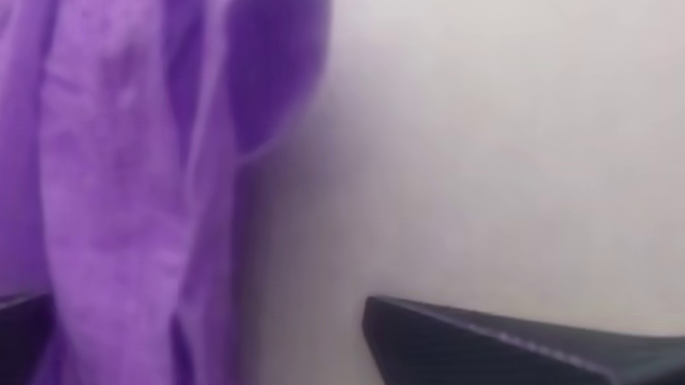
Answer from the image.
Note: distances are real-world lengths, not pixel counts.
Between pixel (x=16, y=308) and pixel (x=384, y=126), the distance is 8.8cm.
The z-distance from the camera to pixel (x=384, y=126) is 11.6cm.
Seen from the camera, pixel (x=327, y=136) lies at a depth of 12.4cm.
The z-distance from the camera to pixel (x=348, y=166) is 12.2cm.
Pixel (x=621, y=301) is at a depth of 9.1cm.
